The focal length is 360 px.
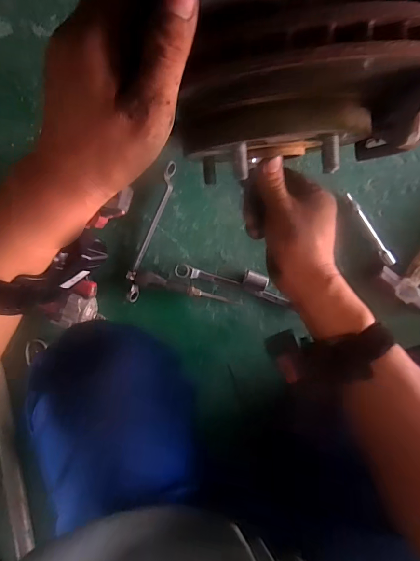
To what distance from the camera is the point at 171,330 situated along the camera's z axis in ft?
2.19

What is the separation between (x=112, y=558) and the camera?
0.28 metres

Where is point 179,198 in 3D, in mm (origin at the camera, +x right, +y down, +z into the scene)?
(-58, -153, 641)

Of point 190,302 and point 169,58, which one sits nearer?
point 169,58

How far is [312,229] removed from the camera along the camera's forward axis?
1.049ft

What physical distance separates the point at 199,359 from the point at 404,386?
16.97 inches

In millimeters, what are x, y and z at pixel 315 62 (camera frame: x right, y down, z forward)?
(53, -110, 173)

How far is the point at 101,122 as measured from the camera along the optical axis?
0.17 meters

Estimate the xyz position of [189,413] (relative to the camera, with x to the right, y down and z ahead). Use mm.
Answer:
(-40, 235, 674)

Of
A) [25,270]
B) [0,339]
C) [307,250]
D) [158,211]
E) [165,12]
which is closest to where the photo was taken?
[165,12]

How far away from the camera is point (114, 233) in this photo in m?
0.64

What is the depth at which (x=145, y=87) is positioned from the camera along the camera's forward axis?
160mm

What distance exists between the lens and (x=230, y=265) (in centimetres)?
65.8

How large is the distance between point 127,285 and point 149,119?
1.654 feet

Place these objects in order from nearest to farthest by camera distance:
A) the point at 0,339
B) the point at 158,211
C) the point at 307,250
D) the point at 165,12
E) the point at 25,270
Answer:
the point at 165,12 → the point at 25,270 → the point at 0,339 → the point at 307,250 → the point at 158,211

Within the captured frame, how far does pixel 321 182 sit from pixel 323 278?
0.39 meters

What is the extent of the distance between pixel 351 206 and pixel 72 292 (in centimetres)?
50.5

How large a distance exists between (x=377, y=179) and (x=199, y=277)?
36.4 cm

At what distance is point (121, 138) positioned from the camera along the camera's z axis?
173mm

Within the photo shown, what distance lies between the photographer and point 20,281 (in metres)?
0.22

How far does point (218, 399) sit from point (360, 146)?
19.66 inches

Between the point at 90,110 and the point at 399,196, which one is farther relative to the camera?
the point at 399,196

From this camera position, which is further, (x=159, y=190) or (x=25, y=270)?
(x=159, y=190)
